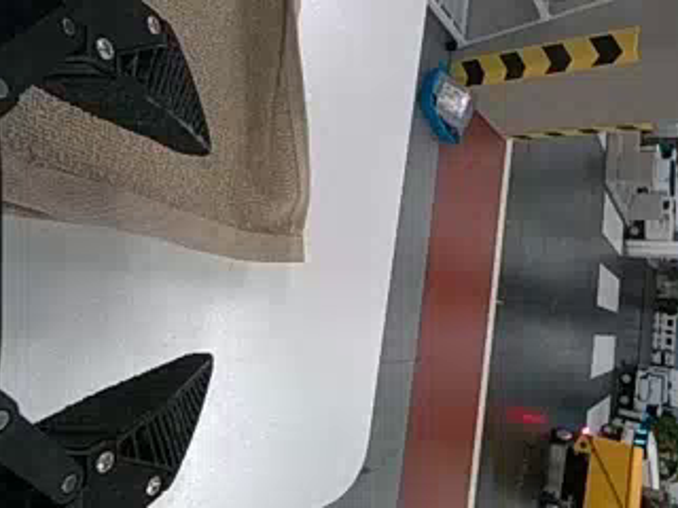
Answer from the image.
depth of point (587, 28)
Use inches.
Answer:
Around 67.9 inches
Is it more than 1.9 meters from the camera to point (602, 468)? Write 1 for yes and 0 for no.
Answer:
1
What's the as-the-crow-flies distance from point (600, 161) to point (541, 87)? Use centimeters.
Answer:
Around 412.1 centimeters
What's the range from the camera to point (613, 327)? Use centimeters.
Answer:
Around 676.2 centimeters
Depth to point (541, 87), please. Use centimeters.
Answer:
Around 202.3 centimeters
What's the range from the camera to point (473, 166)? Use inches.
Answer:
Around 95.4 inches
